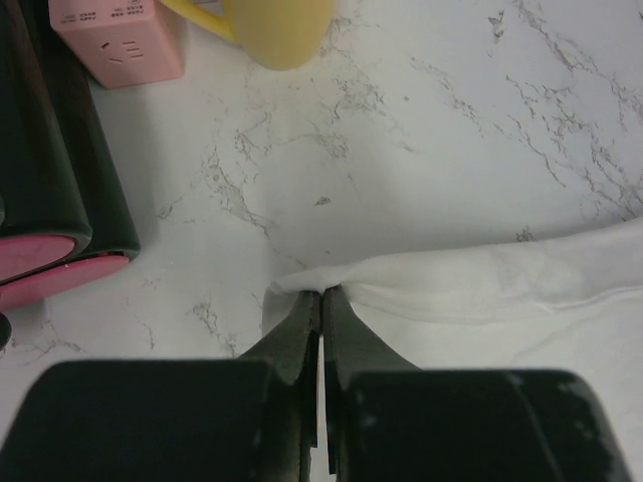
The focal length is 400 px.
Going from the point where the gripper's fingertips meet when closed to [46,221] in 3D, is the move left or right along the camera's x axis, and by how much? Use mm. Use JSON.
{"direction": "left", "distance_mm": 117}

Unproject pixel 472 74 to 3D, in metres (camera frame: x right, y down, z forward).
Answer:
(0.114, -0.132, 0.306)

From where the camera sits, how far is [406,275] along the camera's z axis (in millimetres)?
269

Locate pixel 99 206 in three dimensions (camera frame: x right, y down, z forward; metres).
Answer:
(-0.127, -0.020, 0.219)

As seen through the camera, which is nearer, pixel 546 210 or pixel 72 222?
pixel 72 222

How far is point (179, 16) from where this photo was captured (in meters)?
0.285

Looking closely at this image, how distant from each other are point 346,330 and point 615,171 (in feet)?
1.018

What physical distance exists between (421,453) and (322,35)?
0.986 feet

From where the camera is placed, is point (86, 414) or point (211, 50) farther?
point (211, 50)

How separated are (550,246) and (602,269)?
0.043 metres

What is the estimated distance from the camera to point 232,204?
27.9cm

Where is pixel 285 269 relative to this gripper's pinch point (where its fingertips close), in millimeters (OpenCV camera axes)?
(-27, 0, 125)

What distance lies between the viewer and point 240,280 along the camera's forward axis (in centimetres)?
27.1

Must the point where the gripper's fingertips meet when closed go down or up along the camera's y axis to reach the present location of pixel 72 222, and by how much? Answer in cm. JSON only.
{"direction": "up", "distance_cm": 2.8}

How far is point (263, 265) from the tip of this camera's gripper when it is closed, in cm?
13.2

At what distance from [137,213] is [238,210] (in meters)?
0.070

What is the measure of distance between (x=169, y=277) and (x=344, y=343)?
0.213m

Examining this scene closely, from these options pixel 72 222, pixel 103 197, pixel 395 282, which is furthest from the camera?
pixel 395 282

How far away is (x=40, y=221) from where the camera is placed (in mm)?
162

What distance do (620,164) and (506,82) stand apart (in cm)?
10.8

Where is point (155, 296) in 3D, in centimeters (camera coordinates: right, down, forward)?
(-11.7, 3.7, 26.6)

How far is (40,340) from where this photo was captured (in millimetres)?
257

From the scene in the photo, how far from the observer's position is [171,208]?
276mm

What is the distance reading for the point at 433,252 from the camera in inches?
10.83

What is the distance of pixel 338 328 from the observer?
9.6cm

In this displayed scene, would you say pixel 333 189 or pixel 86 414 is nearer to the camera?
pixel 86 414

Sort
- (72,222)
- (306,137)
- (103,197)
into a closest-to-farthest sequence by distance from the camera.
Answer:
(72,222) < (103,197) < (306,137)
